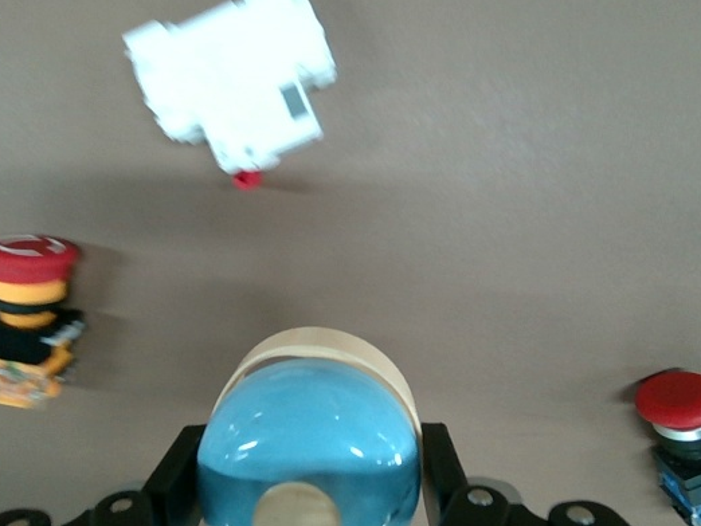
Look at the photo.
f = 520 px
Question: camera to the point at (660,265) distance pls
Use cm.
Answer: It's 25.7 centimetres away.

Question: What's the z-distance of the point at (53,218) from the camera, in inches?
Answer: Approximately 10.0 inches.

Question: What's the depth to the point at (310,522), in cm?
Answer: The point at (310,522) sits about 11.5 centimetres away.

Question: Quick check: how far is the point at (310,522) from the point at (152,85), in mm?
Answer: Roughly 177 millimetres.

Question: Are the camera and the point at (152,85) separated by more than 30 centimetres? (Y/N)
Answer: N

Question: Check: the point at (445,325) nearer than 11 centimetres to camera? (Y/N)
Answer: N

